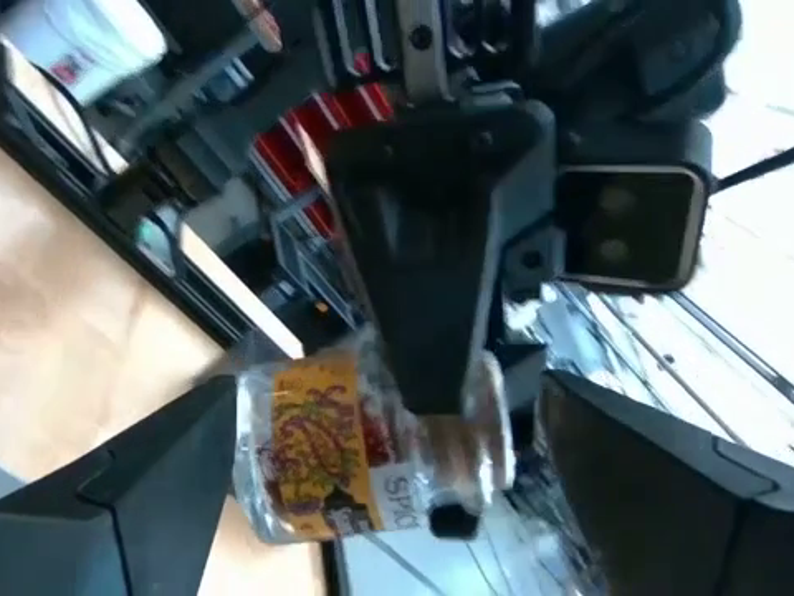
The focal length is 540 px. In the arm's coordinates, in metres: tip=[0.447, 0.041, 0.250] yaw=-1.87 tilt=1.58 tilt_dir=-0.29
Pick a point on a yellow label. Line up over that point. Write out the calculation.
Yellow label: pixel (328, 439)
Where the gripper would land: (383, 391)
Gap right in the image ≈ 0.002 m
Gap up in the image ≈ -0.002 m
Image right, in the arm's axes = (cos(yaw), sin(yaw)) = (cos(-1.87), sin(-1.87)) = (-0.295, -0.956)
Image up, in the arm's axes = (-sin(yaw), cos(yaw)) = (0.956, -0.295)
Move = gap right × image right + gap up × image up = 0.002 × (-0.295, -0.956) + (-0.002) × (0.956, -0.295) = (-0.003, -0.001) m
Target = tip + move = (0.447, 0.041) + (-0.003, -0.001) = (0.444, 0.040) m
Length of the move = √((-0.003)² + (-0.001)²) = 0.003 m
Lined up already (within 0.02 m)? 0.003 < 0.02, so yes
